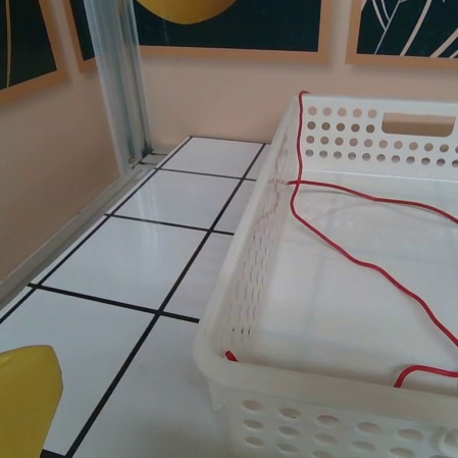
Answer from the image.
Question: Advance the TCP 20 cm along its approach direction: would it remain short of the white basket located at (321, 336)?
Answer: No.

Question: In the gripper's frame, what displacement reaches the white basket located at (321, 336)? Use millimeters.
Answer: 41 to the right, then 104 down, then 124 forward

